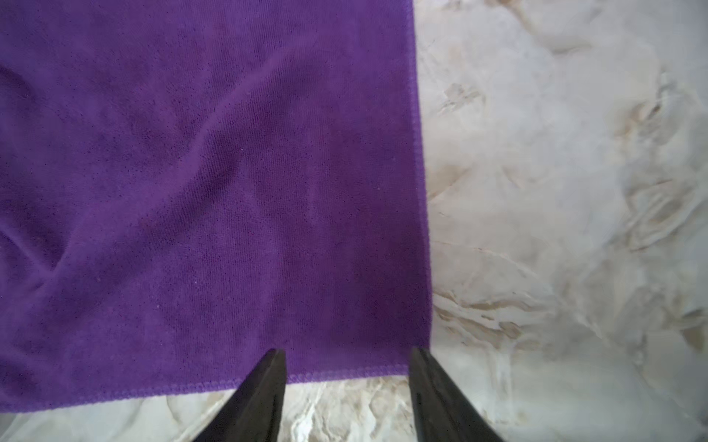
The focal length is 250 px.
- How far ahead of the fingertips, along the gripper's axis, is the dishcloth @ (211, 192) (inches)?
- Counting only the direction the gripper points, the dishcloth @ (211, 192) is ahead of the jaw tips by 3in.
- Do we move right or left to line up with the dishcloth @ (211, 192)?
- The dishcloth @ (211, 192) is positioned to the gripper's left.
